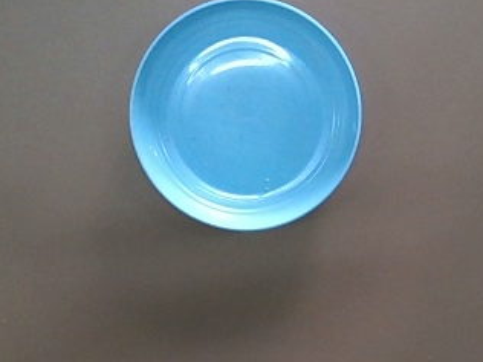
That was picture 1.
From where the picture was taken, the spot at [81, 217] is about 54.9 centimeters away.
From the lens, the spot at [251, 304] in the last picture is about 56.6 centimeters away.
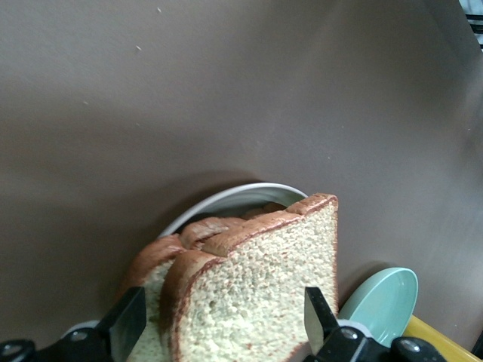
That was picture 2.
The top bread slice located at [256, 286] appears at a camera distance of 19.0 centimeters.
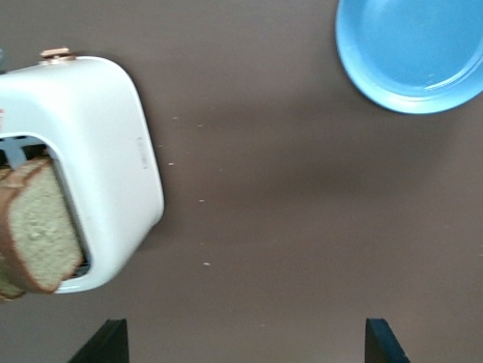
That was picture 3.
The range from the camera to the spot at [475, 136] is 47.4 centimeters.
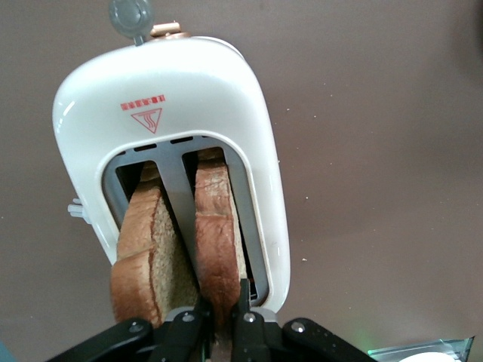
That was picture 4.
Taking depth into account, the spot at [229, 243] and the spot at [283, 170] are 23.5 centimeters apart.
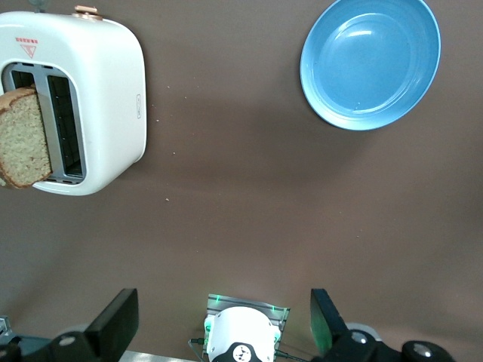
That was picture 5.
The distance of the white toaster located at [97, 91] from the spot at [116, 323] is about 30.6 centimeters.
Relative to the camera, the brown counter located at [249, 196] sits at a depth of 56.7 centimeters.
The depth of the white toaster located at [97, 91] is 34.8 centimeters.
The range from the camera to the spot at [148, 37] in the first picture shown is 52.6 centimeters.
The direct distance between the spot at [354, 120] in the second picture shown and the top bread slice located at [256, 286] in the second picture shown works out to 19.6 centimeters.
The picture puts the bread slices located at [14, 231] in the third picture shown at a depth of 33.6 centimeters.
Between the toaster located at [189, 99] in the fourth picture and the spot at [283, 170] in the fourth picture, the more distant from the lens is the spot at [283, 170] in the fourth picture.
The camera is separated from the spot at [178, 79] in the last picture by 48.1 centimeters.
